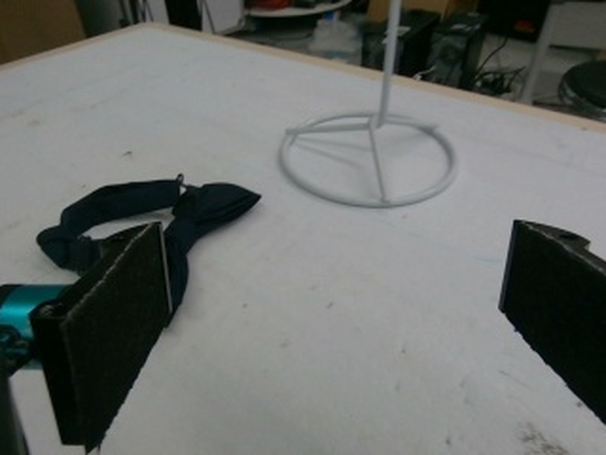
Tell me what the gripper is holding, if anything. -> The gripper is open and isn't holding anything between its jaws.
Under 1100 mm from the camera, the spot at column 216, row 63? Format: JSON -> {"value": true}
At what distance from the camera does the spot at column 203, row 196 appear (millimetres)? Format: JSON -> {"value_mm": 264}
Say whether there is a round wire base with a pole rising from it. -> Yes, there is.
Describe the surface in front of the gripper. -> It is a white tabletop with some scuffs and dark marks on it.
Is it the case that the spot at column 423, row 304 is closer to the camera than the spot at column 112, row 203? Format: JSON -> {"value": true}
Order the spot at column 99, row 217 and the spot at column 31, row 298 by distance to the camera: which is closest? Format: JSON -> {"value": "spot at column 31, row 298"}
